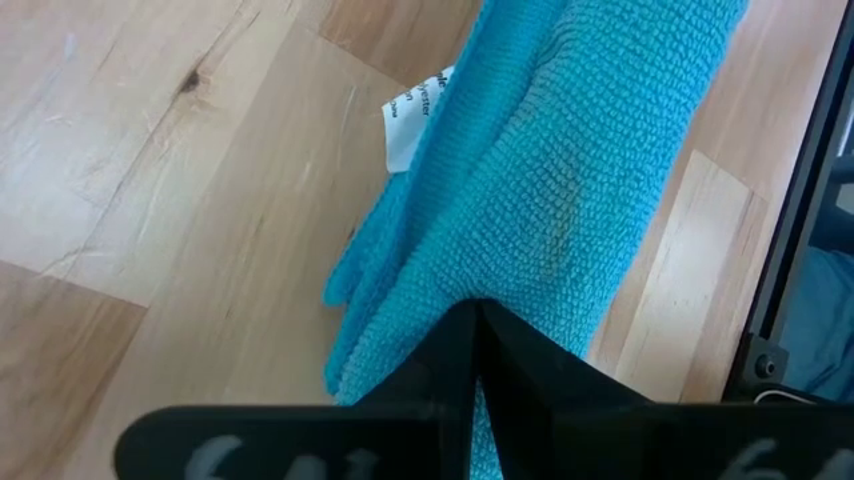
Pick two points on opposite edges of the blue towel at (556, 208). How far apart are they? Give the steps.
Actual span: about 6.8 cm
Opposite edges: (421, 140), (636, 248)
Span in the image = sqrt((636 - 421)^2 + (248 - 140)^2) = 241 px
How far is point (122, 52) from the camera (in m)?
0.118
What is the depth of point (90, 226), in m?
0.117
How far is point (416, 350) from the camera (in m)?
0.076
